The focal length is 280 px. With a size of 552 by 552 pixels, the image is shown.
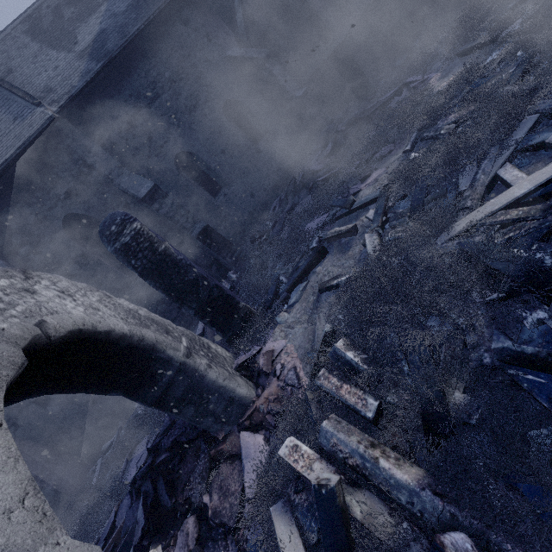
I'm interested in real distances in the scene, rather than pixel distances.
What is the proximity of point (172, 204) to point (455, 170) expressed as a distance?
7509 millimetres

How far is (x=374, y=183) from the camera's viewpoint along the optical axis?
6.20 metres

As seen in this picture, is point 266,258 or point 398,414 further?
point 266,258

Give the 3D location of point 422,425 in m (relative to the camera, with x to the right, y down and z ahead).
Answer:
(1.25, 1.28, 2.35)

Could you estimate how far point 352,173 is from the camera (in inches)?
288

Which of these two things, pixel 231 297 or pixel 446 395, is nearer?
pixel 446 395

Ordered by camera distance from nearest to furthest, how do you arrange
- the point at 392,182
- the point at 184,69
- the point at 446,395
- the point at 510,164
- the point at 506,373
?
1. the point at 506,373
2. the point at 446,395
3. the point at 510,164
4. the point at 392,182
5. the point at 184,69

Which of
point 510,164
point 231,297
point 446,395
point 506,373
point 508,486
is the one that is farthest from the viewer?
point 231,297

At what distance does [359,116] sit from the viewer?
8.30 metres

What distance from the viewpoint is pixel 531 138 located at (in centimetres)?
344

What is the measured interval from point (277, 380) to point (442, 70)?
345 inches

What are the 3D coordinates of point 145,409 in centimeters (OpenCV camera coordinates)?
(-374, 381, 790)

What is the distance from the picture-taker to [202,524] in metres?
3.69

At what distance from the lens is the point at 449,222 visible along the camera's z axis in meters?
3.60

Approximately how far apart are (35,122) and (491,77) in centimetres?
1124

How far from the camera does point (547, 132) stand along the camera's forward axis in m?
3.32

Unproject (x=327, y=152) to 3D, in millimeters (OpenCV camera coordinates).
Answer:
(1673, -4036, 9000)

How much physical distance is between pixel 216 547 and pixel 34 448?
8.60 meters

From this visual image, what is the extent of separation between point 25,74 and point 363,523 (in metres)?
14.5

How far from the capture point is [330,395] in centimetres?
303

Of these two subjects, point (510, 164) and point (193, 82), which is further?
point (193, 82)

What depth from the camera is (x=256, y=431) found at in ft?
13.7

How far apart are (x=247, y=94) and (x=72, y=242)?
8.39 metres
